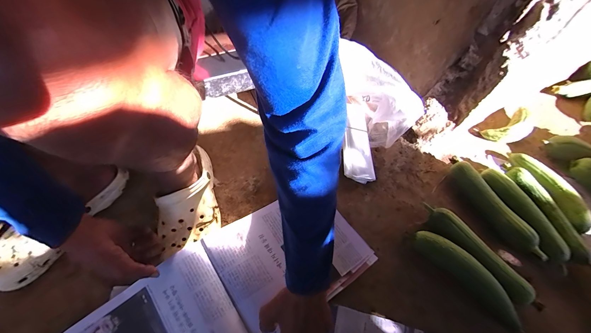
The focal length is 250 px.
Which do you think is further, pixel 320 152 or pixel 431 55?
pixel 431 55

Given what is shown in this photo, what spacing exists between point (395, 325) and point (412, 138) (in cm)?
43.3

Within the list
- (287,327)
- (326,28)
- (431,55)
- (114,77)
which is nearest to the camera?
(114,77)

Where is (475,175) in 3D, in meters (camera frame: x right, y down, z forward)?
(0.419, 0.020, 0.581)

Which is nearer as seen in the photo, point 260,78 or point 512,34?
point 260,78

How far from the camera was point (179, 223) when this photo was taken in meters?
0.472

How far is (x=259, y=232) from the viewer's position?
503 mm

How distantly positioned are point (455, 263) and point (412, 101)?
36.2 cm

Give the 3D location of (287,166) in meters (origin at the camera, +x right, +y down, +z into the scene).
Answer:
(-0.009, 0.000, 0.297)

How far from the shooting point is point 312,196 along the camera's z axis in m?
0.302

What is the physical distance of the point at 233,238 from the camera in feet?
1.592

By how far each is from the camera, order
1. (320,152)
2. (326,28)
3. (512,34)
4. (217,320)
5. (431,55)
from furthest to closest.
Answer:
(431,55) → (512,34) → (217,320) → (320,152) → (326,28)

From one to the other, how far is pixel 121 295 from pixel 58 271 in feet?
0.493

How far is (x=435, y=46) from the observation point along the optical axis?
1.947 ft

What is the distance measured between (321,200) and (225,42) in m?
0.421

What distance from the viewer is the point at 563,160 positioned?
657 millimetres

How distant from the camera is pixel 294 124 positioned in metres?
0.264

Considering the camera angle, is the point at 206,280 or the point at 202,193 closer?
the point at 206,280

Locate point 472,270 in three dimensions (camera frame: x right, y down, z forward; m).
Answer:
(0.337, 0.197, 0.475)

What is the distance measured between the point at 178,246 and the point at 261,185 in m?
0.207

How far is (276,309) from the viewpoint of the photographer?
369 millimetres

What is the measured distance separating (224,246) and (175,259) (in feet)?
0.281

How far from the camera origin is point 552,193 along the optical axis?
1.849 feet
